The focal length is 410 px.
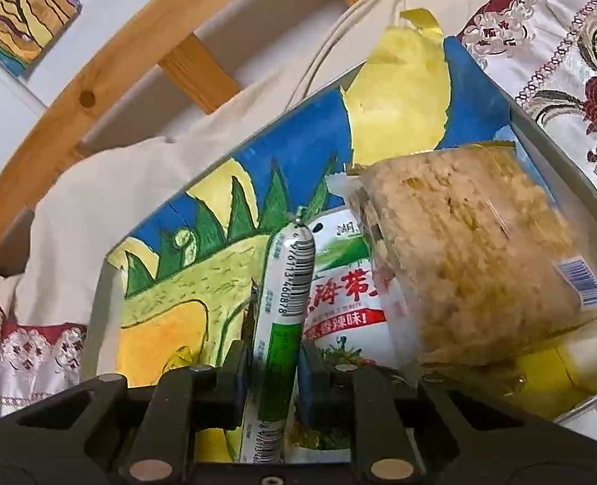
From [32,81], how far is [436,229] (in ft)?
1.66

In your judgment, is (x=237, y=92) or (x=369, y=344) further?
(x=237, y=92)

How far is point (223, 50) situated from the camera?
389 mm

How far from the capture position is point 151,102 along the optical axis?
1.350 feet

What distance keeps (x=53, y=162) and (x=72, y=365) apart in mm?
250

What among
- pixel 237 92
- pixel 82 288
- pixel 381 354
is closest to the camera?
pixel 381 354

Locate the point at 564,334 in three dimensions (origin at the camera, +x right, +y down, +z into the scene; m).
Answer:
(0.088, 0.029, 0.113)

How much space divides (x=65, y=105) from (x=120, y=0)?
0.14 m

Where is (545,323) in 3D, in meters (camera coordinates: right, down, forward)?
(0.079, 0.025, 0.113)

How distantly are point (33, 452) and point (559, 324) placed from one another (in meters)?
0.14

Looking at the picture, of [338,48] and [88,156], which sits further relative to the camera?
[88,156]

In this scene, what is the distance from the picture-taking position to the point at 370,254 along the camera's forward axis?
20.0 cm

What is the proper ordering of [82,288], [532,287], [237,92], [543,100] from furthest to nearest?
1. [237,92]
2. [82,288]
3. [543,100]
4. [532,287]

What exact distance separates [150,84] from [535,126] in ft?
1.23

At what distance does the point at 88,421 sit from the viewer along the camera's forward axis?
6.5 cm

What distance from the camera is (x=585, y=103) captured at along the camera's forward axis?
171 mm

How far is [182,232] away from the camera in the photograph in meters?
0.34

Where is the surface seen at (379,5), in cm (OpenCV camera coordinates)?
(7.0, -19.6, 29.6)

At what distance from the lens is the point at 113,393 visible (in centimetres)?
7.8

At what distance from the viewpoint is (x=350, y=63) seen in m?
0.29

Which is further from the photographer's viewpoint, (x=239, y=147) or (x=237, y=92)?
(x=237, y=92)

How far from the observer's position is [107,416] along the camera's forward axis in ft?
0.23

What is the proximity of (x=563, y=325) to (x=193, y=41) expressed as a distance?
1.269 feet
